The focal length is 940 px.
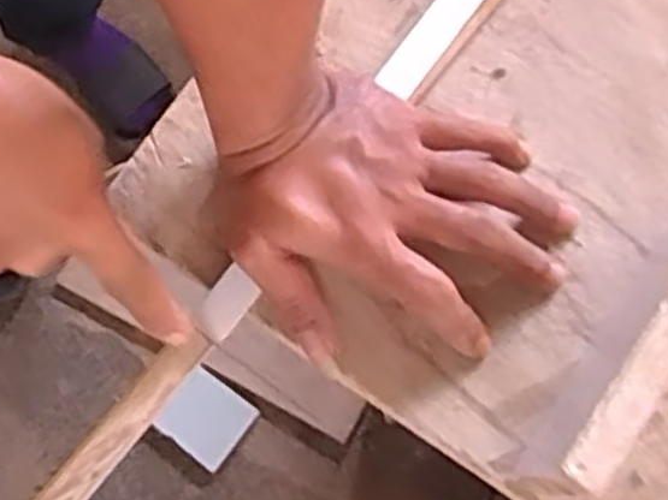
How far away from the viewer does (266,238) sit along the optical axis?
44.1 cm

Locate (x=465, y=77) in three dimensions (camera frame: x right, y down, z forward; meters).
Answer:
(0.067, -0.090, 0.505)

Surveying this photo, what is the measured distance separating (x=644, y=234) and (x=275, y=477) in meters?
0.745

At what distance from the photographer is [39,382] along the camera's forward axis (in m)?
1.145

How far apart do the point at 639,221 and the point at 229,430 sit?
749mm

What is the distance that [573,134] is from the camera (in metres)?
0.496

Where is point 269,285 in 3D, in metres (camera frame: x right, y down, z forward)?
(-0.032, 0.017, 0.449)

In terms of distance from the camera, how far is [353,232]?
1.445ft

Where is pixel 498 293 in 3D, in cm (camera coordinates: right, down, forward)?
(7.8, 2.1, 46.9)

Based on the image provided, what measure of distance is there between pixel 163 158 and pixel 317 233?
10.4cm

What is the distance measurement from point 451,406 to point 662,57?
0.703 ft

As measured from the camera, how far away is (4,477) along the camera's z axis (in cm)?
111.4

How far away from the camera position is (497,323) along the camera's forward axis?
1.539 ft

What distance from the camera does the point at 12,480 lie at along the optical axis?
1113mm

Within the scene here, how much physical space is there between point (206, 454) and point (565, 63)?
763mm

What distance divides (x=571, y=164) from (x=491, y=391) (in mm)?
122

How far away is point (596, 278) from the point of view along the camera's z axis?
478 mm

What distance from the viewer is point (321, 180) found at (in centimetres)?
44.5
